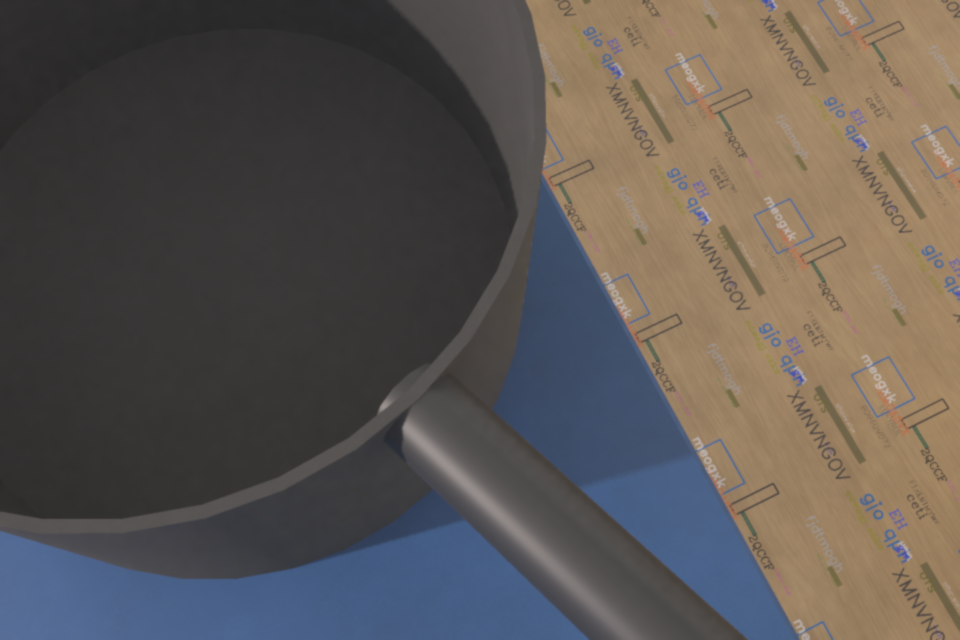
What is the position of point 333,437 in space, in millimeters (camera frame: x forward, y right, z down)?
(365, -46, 37)

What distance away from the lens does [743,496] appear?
1.001 m

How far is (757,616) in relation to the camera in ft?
1.148

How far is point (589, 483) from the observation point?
363 millimetres

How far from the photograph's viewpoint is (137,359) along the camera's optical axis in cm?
37.4

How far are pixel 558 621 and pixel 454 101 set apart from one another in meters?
0.171

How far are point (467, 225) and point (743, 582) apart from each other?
0.143 meters

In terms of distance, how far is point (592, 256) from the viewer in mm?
1073

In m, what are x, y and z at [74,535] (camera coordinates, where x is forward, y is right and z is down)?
(0.249, -0.087, 0.046)

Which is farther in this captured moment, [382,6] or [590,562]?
[382,6]

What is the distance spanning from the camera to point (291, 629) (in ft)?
1.150

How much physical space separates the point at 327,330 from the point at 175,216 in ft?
0.217

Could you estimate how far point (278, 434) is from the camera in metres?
0.366

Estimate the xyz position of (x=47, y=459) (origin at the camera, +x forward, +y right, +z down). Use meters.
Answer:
(0.364, -0.135, 0.043)

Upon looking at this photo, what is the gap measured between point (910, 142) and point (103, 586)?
0.947 m

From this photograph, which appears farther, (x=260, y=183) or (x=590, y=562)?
(x=260, y=183)

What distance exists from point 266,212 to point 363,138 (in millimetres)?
42

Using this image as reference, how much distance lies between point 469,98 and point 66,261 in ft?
0.470

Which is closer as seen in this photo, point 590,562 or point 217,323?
point 590,562

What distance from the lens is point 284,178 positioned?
39.4 centimetres

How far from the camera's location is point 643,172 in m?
1.100
